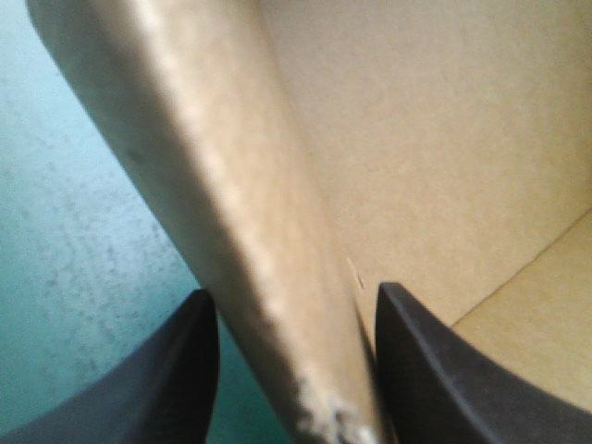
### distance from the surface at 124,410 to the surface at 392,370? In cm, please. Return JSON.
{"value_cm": 5.9}

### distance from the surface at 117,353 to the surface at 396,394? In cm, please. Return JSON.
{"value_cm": 24.0}

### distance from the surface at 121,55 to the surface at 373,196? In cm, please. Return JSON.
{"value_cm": 12.4}

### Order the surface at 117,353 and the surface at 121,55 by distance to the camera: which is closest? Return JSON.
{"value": "surface at 121,55"}

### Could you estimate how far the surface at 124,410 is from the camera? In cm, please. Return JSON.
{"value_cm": 6.8}

